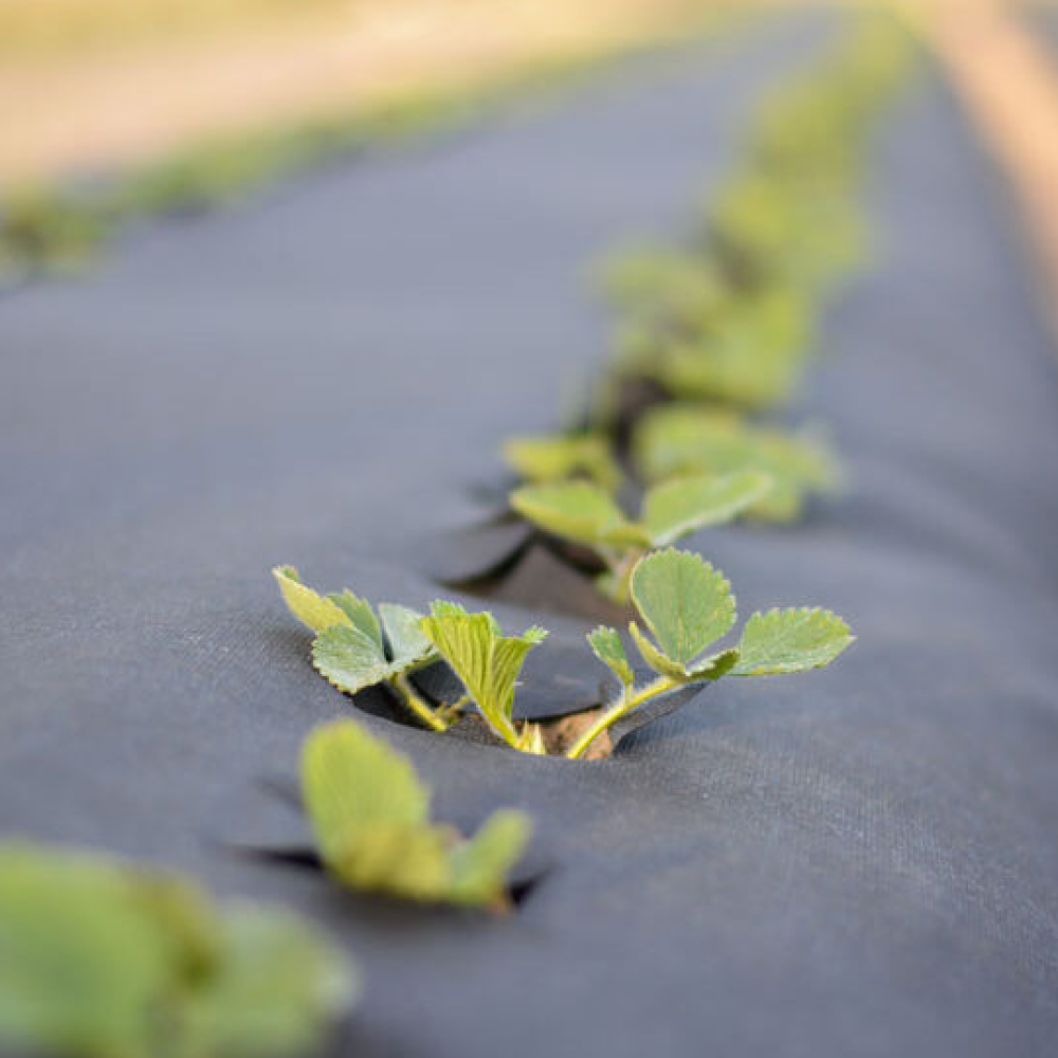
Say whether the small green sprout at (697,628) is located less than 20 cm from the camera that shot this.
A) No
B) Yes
A
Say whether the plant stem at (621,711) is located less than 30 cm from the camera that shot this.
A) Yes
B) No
B
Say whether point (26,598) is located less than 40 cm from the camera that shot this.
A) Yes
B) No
B
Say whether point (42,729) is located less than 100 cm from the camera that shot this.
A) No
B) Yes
B
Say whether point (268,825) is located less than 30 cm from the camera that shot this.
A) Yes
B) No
B
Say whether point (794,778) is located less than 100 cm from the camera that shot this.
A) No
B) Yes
B
